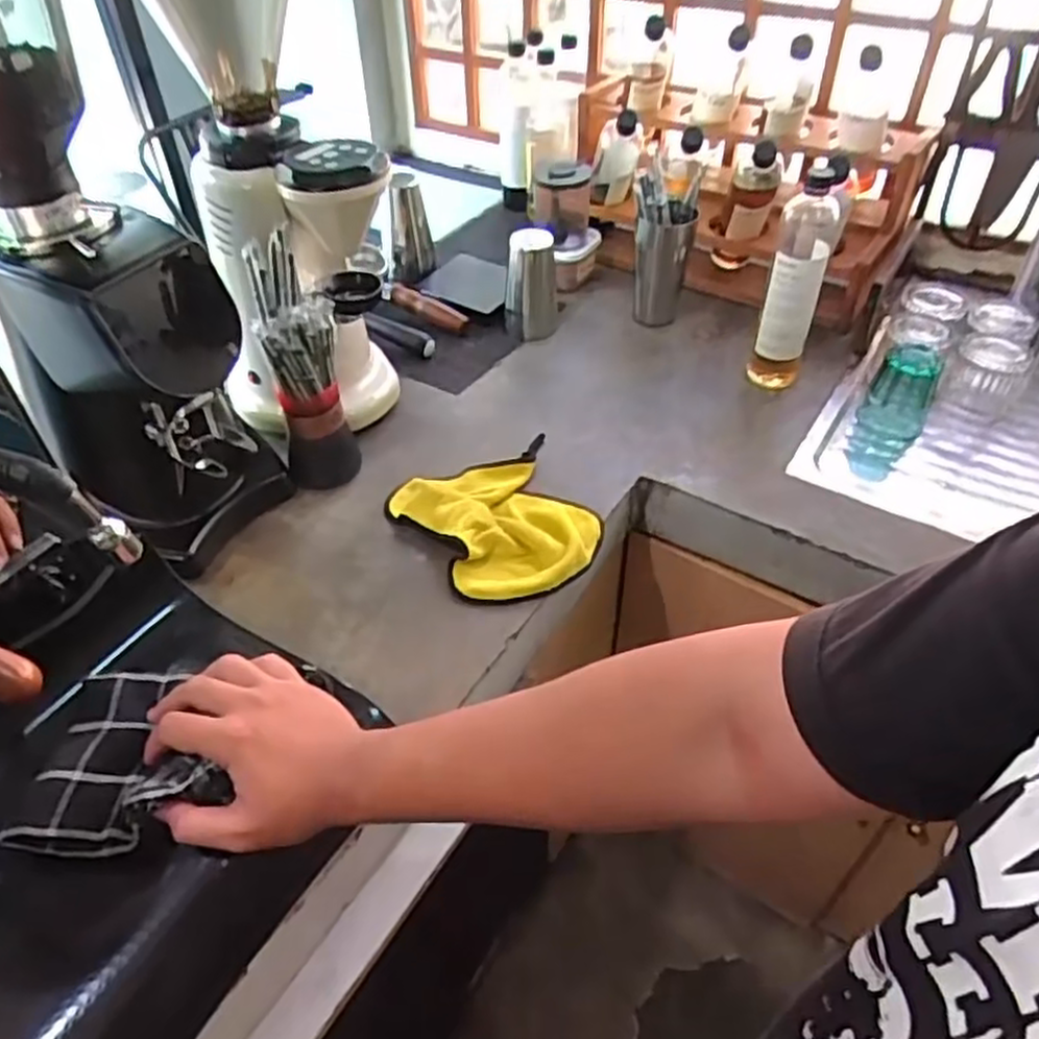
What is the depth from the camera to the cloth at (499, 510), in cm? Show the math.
Opposite edges: (407, 526), (542, 434)
True size across the view ≈ 18.4 cm
Apparent size = √((542 − 407)² + (526 − 434)²) = 163 px
Focal length ≈ 780 px
Depth = focal length × true size / apparent size = 780 × 18.4 / 163 = 88.0 cm
